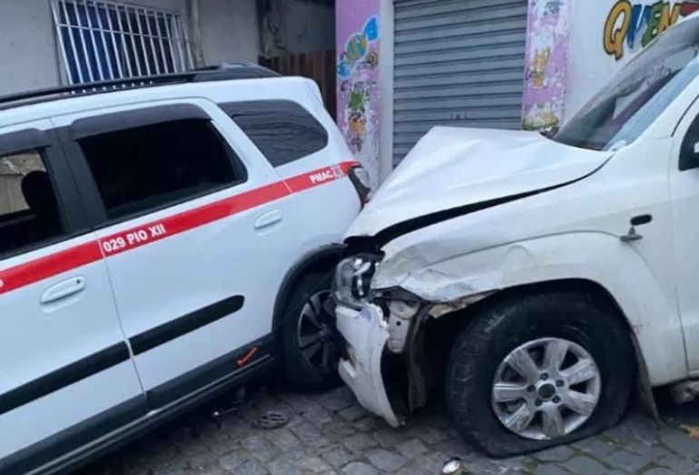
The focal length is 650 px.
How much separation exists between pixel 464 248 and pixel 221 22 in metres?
7.03

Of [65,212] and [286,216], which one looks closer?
[65,212]

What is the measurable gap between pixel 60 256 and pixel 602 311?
8.41 feet

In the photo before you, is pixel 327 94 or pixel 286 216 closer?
pixel 286 216

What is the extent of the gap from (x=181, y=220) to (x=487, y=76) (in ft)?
18.0

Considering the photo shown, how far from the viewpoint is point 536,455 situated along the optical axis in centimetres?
323

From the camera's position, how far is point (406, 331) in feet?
10.2

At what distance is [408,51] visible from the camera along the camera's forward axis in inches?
337

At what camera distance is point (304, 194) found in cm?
401

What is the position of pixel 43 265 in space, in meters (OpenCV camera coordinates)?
(-1.36, 0.12, 2.89)

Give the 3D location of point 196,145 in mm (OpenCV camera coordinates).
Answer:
(-879, -527, 3740)

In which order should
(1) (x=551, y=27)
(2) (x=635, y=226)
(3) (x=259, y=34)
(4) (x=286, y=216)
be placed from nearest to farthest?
(2) (x=635, y=226)
(4) (x=286, y=216)
(1) (x=551, y=27)
(3) (x=259, y=34)

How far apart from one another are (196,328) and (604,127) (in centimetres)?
243

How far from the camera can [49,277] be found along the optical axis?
2891 millimetres

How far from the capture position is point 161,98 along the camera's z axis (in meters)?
3.52

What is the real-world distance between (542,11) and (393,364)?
5.23 meters

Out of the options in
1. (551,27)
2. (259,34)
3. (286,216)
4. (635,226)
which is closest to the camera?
(635,226)

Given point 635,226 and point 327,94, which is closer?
point 635,226

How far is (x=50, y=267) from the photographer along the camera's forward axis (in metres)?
2.90

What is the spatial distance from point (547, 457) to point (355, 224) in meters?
1.52

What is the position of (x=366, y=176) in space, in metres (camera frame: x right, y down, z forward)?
(0.12, -0.42, 4.51)

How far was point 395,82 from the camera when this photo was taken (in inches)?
346

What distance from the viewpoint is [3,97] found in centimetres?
336
